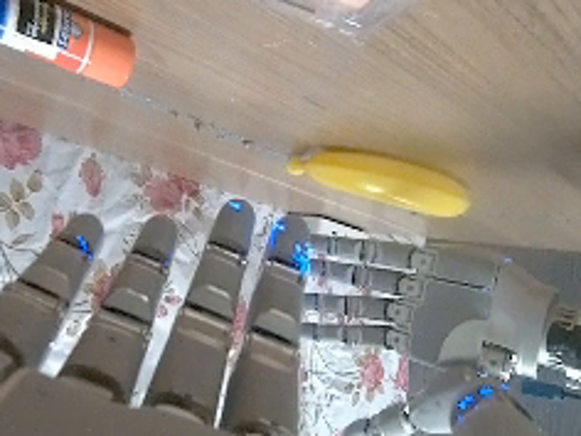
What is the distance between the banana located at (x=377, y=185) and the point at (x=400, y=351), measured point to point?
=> 12.7 centimetres.
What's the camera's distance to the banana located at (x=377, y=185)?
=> 47.8 centimetres.
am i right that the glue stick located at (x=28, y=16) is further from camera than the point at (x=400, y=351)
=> No.
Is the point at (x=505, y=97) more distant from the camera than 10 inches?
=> Yes.
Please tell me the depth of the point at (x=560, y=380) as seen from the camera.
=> 39.7 centimetres.
